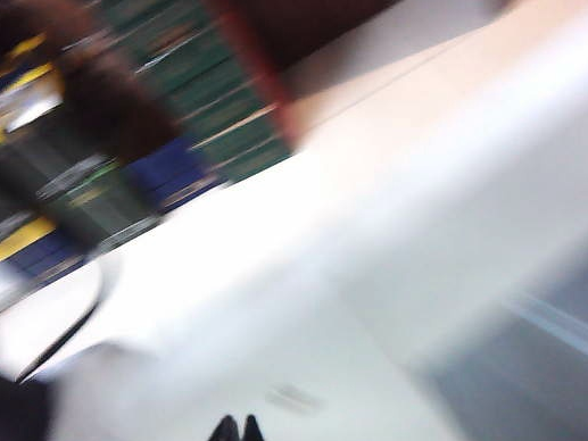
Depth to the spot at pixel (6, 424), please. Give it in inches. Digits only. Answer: 12.7
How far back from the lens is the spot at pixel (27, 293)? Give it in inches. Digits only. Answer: 22.5
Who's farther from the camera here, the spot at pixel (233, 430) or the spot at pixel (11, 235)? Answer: spot at pixel (11, 235)
